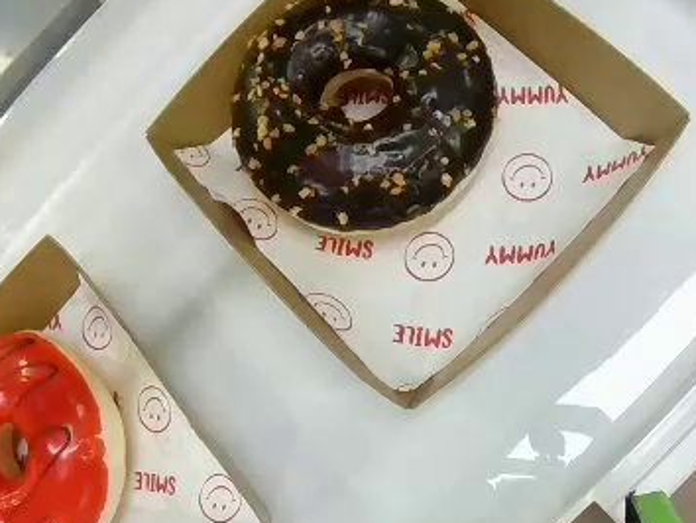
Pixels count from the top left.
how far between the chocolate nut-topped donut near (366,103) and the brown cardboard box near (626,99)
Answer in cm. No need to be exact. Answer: Approx. 9 centimeters
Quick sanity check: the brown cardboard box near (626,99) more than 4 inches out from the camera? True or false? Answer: True
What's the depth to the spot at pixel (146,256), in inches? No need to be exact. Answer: Approx. 11 inches
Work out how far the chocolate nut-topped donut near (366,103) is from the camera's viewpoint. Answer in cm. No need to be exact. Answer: Approx. 24 centimeters
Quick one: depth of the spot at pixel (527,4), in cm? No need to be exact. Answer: Approx. 24 centimeters
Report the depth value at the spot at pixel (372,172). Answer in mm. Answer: Approx. 227 millimeters
